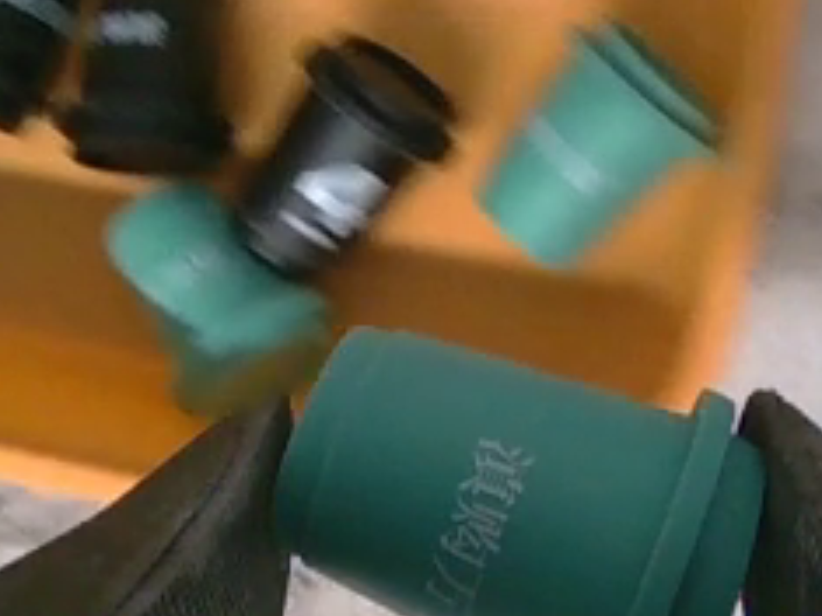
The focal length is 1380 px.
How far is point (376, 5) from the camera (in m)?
0.29
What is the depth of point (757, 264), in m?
0.28
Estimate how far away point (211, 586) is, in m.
0.11
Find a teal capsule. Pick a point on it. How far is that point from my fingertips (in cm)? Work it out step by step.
Where the fingertips would meet: pixel (482, 444), depth ~ 14.9 cm
Teal capsule: pixel (526, 523), depth ~ 12.7 cm
Ahead = object depth - fingertip depth = 12.7 - 14.9 = -2.2 cm
Right of the fingertips ~ 0.5 cm
Down from the fingertips ~ 0.5 cm
Straight-line distance = sqrt(ahead**2 + right**2 + down**2) = sqrt((-2.2)**2 + 0.5**2 + 0.5**2) = 2.3 cm
